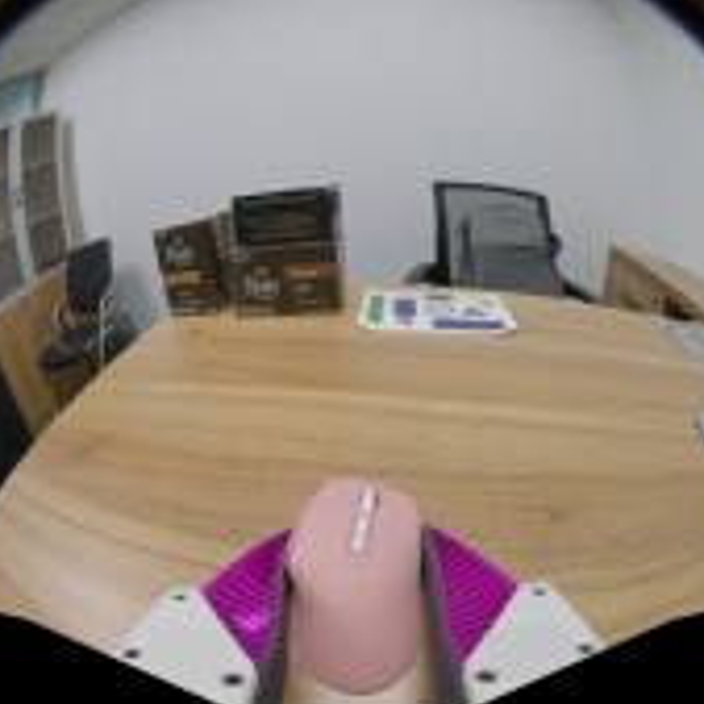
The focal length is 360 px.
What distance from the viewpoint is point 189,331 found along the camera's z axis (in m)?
0.439

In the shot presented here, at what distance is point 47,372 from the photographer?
1.502m

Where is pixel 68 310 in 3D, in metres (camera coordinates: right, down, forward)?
(-1.695, -0.312, 1.683)

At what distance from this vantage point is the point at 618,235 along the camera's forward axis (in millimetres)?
1243

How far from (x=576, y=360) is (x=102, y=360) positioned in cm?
212.6

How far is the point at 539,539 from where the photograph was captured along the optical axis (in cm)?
16.3

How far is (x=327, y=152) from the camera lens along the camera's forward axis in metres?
1.398

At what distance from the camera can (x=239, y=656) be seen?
59 mm

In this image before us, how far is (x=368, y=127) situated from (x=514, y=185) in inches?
25.39

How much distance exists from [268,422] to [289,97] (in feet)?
5.225

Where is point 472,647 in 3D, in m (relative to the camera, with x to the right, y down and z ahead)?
(0.030, 0.071, 0.063)

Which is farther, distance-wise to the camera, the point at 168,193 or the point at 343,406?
the point at 168,193

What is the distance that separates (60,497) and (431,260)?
5.001 ft

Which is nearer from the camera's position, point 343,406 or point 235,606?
point 235,606

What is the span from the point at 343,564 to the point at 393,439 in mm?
138

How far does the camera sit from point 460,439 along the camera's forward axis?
24.3 cm

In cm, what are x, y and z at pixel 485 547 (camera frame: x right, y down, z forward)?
(7.2, 10.2, 16.4)

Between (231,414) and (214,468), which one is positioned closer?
(214,468)

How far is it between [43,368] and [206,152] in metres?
1.377

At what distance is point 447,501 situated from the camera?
0.195m

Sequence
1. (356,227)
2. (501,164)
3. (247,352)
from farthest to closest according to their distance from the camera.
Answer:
(356,227) → (501,164) → (247,352)

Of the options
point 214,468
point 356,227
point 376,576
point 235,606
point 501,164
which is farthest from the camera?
point 356,227

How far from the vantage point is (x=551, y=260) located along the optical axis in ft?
3.097
